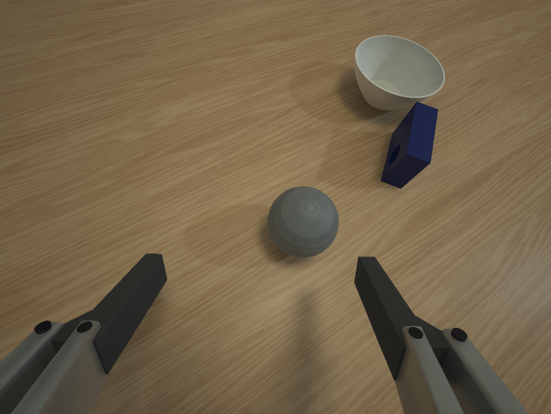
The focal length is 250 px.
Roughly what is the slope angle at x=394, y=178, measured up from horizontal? About 90 degrees
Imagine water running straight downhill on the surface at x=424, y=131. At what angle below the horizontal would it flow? About 0 degrees
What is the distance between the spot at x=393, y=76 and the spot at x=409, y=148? About 6.0 inches
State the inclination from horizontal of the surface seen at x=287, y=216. About 37 degrees
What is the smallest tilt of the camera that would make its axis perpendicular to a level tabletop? About 25 degrees
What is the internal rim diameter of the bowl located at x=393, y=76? About 3.9 inches
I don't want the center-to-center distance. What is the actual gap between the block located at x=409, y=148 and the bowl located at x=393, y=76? About 0.3 inches
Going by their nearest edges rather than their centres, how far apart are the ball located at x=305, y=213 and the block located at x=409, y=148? About 3.2 inches
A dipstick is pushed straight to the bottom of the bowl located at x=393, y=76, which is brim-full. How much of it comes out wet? About 1.6 inches
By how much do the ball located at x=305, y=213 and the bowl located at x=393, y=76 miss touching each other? About 5.5 inches
